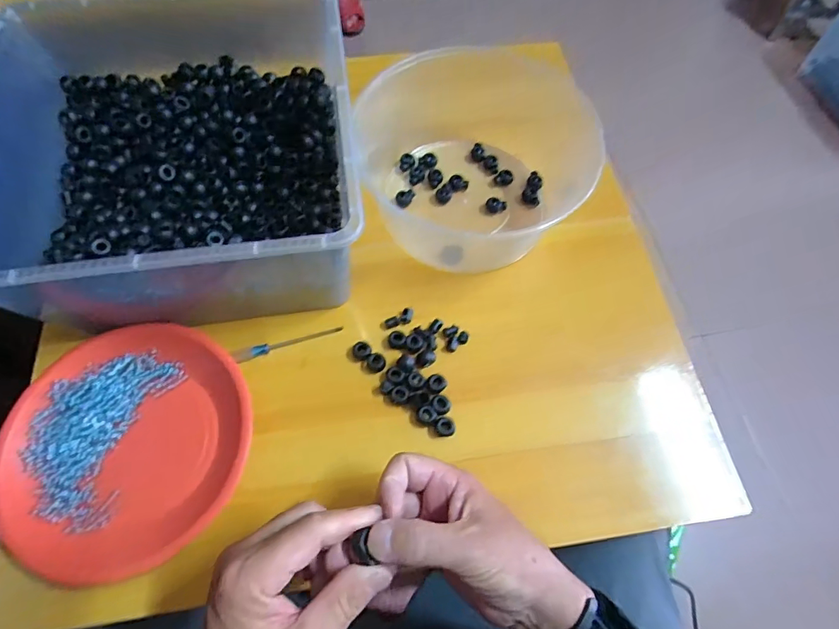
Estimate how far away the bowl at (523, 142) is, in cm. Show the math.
Edges: (355, 156), (605, 156)
True size ≈ 26.2 cm
Size in the image = 605 - 355 = 250 px
Focal length ≈ 450 px
Depth = focal length · true size / size in the image = 450 · 26.2 / 250 = 47.2 cm
